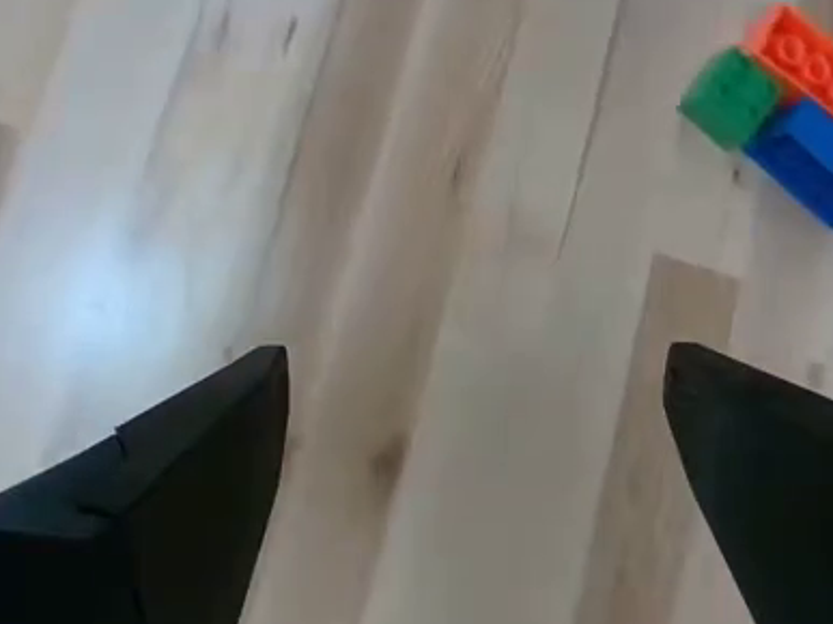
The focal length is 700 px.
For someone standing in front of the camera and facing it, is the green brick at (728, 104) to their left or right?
left
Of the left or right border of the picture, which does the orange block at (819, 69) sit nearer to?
right
